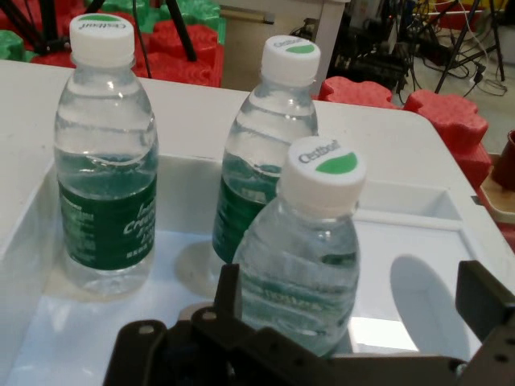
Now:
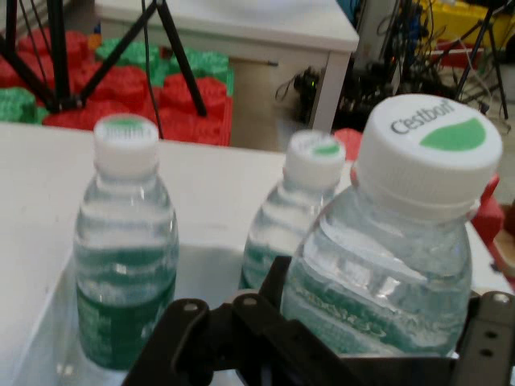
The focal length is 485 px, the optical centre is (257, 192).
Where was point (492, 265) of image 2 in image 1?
[471, 198]
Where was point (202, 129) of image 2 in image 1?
[191, 73]
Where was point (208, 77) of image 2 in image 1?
[199, 24]
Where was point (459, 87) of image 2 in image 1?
[456, 49]
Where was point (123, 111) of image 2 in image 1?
hidden
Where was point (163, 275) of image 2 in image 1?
[143, 177]
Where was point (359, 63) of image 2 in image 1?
[355, 21]
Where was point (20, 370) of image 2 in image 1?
[3, 260]
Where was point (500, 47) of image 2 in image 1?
[499, 9]
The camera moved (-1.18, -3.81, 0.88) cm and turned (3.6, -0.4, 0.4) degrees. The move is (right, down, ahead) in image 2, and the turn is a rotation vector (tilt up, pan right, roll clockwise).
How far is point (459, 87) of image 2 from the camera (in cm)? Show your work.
In image 1: (456, 49)
Lens distortion: small
Without the rotation = (456, 49) rotated by (-3.6, 0.4, -0.4) degrees = (456, 80)
Parallax in y = 80 - 87 = -7 px, too small to triangulate
Depth by eye ≈ 210.5 cm
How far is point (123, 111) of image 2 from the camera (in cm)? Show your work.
In image 1: hidden, so can't triangulate
Depth by eye ≈ 80.0 cm
